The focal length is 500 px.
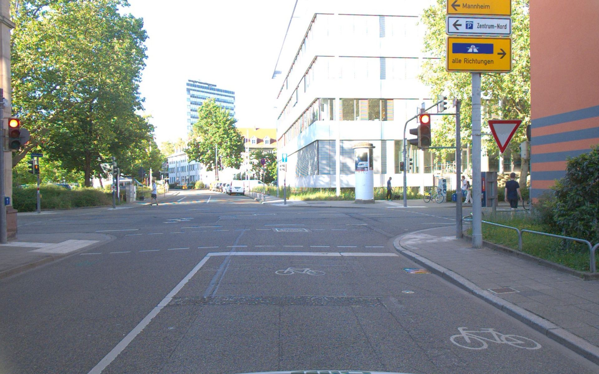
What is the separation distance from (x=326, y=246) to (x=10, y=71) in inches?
404

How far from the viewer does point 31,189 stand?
3636 cm

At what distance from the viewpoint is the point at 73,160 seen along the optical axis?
47.1 m

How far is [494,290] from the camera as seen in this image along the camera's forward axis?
7420 millimetres

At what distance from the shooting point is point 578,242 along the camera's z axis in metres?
9.18

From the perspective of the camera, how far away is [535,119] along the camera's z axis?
1714 centimetres

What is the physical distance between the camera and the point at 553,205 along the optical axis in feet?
32.6

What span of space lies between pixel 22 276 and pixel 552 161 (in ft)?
49.6

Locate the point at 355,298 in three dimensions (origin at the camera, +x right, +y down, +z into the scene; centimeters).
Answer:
(72, 153, 710)

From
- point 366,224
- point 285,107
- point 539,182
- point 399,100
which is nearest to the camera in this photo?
point 539,182

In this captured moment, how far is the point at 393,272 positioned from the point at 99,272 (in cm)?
550

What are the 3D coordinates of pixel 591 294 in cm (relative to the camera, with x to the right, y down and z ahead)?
(383, 141, 672)

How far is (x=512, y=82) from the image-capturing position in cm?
3430

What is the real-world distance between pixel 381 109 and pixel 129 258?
135ft

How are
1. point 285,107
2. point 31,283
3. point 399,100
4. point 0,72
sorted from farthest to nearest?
point 285,107 → point 399,100 → point 0,72 → point 31,283

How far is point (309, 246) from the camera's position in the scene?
12.5 metres

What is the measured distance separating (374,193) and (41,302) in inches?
1211

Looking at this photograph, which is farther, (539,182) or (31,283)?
(539,182)

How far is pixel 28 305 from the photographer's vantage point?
7121mm

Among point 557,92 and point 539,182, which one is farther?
point 539,182

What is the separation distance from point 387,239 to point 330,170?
33189 mm

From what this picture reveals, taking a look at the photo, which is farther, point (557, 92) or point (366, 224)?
point (366, 224)

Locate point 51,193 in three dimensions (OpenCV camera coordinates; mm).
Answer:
(-18033, 651, 35916)
